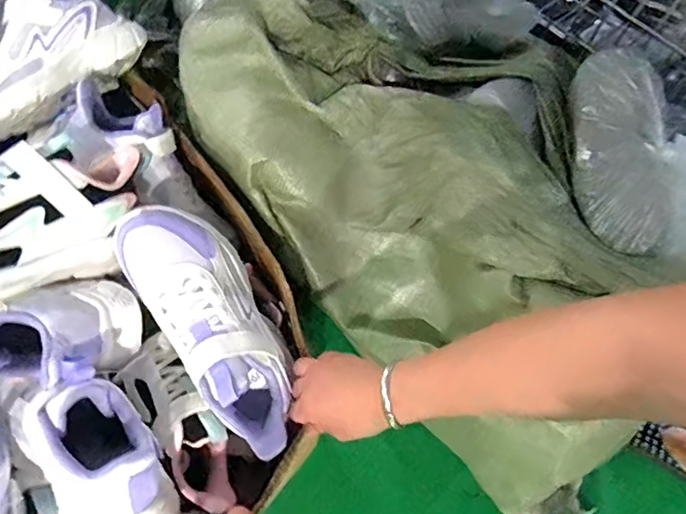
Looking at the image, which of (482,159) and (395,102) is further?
(395,102)

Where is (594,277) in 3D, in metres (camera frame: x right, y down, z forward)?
(0.221, 0.018, 0.465)

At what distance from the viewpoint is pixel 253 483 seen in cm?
60.4

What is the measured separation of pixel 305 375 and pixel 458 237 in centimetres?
20.6

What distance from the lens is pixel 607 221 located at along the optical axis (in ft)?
1.701

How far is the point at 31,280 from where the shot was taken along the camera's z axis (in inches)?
17.46

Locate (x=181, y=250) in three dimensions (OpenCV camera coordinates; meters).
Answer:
(-0.146, -0.006, 0.461)

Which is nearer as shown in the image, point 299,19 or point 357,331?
point 299,19

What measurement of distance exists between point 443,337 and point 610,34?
47.4 cm

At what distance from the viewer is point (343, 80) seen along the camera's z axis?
596 millimetres

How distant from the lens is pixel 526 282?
1.640 feet

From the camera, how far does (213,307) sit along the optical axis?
17.66 inches

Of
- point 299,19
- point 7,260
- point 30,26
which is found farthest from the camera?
point 30,26

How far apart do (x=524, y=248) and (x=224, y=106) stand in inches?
13.99

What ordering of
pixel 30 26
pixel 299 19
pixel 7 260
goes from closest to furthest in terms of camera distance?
pixel 7 260 < pixel 299 19 < pixel 30 26

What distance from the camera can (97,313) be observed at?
1.477 feet

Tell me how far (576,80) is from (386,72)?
21.4 centimetres

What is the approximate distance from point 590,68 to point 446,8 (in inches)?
6.55

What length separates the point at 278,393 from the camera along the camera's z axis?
462mm

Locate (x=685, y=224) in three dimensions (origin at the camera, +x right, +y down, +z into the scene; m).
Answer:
(0.308, -0.030, 0.479)

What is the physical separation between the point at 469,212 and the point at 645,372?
0.268 m

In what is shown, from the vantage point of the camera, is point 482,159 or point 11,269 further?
point 482,159

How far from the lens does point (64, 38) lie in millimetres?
542
